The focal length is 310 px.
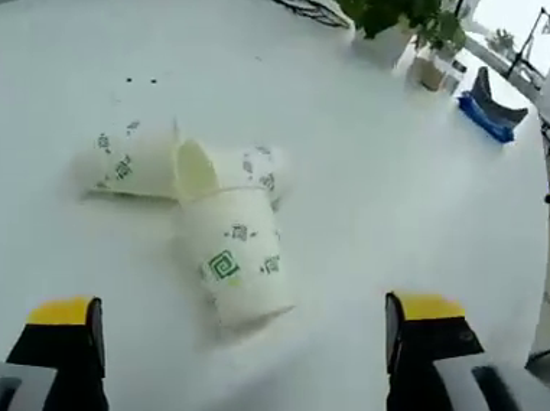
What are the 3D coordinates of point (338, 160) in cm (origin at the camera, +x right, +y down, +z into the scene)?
(7.7, -5.3, 36.3)

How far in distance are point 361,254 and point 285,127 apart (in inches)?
7.21

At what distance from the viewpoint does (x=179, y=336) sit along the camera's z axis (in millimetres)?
195

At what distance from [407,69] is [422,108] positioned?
210 millimetres

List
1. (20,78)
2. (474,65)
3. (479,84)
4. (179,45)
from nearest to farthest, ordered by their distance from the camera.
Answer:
1. (20,78)
2. (179,45)
3. (479,84)
4. (474,65)

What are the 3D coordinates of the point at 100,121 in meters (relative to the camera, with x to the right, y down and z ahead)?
(-0.193, -0.088, 0.290)

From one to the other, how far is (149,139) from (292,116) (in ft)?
0.752

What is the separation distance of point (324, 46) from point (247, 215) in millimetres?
562

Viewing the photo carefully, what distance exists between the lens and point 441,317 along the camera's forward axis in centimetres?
8.5

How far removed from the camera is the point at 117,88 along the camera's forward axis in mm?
331

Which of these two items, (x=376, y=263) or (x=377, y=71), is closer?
(x=376, y=263)

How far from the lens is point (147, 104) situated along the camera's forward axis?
12.99 inches

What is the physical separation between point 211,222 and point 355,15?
0.647 metres

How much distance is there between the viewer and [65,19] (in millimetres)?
421

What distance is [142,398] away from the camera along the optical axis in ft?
0.522

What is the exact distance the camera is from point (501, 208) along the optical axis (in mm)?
420

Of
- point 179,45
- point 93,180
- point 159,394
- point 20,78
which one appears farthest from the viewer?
point 179,45

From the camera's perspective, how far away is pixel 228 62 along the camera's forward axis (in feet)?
1.460

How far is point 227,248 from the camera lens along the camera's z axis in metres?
0.183

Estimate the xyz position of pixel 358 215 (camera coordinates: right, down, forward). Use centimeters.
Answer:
(8.8, 1.2, 31.6)

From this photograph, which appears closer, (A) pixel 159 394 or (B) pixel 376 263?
(A) pixel 159 394

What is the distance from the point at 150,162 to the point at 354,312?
20.5 centimetres

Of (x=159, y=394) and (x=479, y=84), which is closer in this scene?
(x=159, y=394)
